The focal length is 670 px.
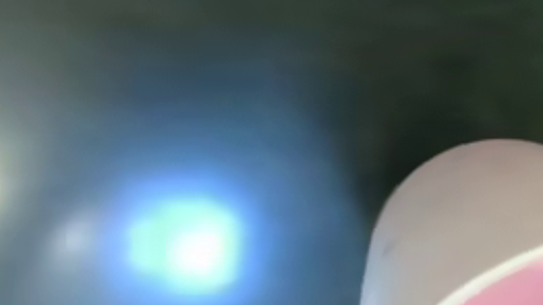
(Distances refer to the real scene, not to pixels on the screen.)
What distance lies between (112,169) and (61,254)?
0.087ft

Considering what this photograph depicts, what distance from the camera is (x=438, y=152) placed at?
18.1cm

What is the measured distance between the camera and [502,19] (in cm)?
17.2

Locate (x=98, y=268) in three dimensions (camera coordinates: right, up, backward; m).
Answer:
(-0.045, -0.030, -0.176)

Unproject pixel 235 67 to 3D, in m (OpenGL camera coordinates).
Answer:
(-0.008, 0.020, -0.166)

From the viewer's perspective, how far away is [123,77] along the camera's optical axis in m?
0.163

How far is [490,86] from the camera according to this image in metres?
0.177

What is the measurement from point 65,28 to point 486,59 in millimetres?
104

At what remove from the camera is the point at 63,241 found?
17.2 cm

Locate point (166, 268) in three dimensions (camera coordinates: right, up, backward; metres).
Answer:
(-0.027, -0.031, -0.178)

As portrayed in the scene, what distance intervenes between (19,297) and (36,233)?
0.062 ft

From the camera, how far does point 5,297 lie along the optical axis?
17.5 cm

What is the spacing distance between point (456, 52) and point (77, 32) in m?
0.093

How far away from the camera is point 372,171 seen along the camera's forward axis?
0.588ft

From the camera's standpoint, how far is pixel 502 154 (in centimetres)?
16.8

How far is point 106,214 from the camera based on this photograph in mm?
172

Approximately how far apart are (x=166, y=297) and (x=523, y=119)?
0.108 metres

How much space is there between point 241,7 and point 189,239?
6.1cm
